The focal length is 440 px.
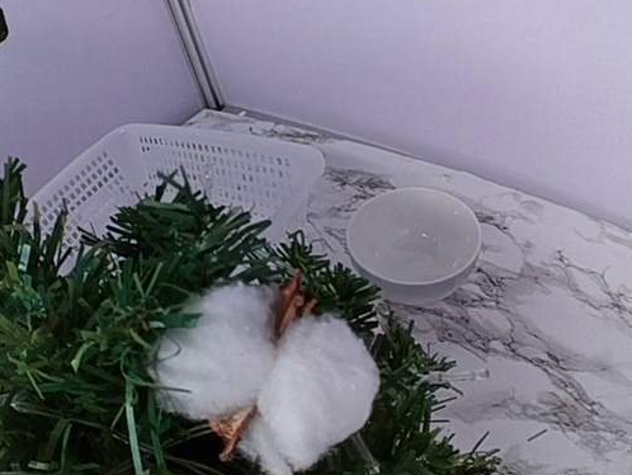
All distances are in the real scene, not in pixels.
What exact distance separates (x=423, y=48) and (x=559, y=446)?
418mm

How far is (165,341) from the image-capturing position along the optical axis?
0.08 metres

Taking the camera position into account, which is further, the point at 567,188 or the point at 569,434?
the point at 567,188

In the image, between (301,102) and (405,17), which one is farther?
(301,102)

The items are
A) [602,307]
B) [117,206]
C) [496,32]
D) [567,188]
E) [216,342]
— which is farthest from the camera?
[117,206]

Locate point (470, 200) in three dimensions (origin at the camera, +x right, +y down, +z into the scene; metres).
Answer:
(0.177, -0.043, 0.481)

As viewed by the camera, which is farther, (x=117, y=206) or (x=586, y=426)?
(x=117, y=206)

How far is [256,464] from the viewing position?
0.08m

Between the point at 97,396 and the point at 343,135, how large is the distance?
59.7 cm

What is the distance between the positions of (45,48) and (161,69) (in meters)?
0.22

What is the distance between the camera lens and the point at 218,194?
52.0 centimetres

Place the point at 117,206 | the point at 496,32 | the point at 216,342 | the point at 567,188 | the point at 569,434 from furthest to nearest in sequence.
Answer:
the point at 117,206, the point at 567,188, the point at 496,32, the point at 569,434, the point at 216,342

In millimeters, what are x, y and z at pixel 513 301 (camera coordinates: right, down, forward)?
(184, 58, 376)

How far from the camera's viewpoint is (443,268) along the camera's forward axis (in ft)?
1.26

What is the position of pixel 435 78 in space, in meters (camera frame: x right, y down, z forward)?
(0.141, -0.184, 0.474)

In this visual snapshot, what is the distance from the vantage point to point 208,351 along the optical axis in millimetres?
79

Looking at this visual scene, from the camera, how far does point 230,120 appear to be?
72.5 centimetres

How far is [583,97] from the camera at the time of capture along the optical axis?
0.36m

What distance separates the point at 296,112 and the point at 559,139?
1.341 feet

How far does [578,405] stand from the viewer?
0.960 ft

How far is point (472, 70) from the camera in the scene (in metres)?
0.43

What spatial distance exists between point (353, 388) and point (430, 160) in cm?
51.7

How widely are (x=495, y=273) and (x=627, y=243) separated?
0.541 feet
